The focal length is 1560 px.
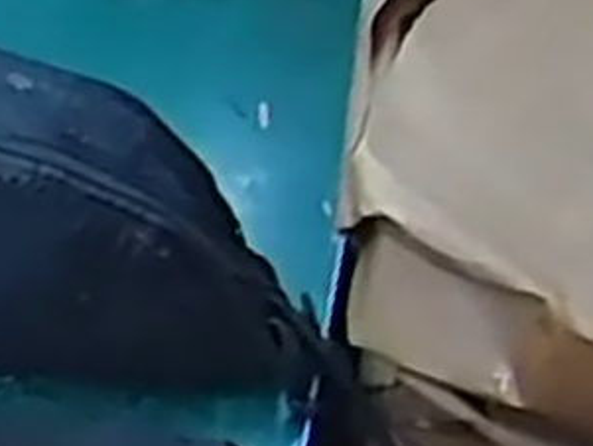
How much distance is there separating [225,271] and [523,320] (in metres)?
0.107

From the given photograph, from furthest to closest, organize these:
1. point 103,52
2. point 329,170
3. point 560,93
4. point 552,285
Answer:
point 103,52
point 329,170
point 560,93
point 552,285

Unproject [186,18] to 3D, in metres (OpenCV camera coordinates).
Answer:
(-0.056, -0.103, 0.794)

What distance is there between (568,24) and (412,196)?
0.489 ft

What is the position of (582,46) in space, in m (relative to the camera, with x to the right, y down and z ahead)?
(0.113, -0.070, 0.643)

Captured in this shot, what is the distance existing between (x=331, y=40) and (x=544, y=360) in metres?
0.284

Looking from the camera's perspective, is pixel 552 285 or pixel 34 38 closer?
pixel 552 285

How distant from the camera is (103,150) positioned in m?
0.549

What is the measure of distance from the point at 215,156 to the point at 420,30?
0.126 m

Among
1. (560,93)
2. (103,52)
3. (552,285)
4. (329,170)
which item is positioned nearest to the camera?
(552,285)

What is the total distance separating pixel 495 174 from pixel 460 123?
2.5 cm

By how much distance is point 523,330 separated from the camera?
20.85 inches

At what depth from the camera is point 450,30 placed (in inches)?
24.48

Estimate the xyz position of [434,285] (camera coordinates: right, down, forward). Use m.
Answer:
(0.047, 0.021, 0.542)

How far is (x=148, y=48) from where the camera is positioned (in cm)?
76.9

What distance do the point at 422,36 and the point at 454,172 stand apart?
0.236 ft

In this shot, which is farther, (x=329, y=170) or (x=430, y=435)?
(x=329, y=170)

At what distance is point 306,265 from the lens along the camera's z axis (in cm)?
64.9

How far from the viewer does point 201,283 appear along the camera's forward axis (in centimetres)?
56.4

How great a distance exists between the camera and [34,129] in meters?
0.539

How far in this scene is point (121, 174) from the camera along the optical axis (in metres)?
0.548

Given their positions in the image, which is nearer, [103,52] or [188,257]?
[188,257]

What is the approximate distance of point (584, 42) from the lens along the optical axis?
25.41 inches
